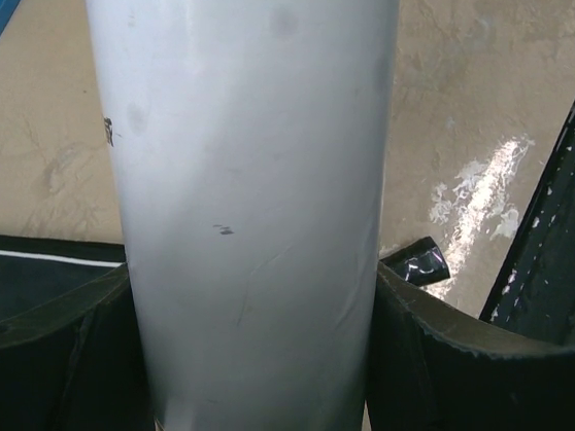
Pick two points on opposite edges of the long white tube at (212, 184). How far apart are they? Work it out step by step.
True span ≈ 5.4 cm
Edge pixels: (116, 184), (380, 184)
Apparent span = 380 - 116 = 264 px
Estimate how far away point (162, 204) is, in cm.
7.3
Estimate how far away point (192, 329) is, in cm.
8.0
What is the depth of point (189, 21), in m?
0.06
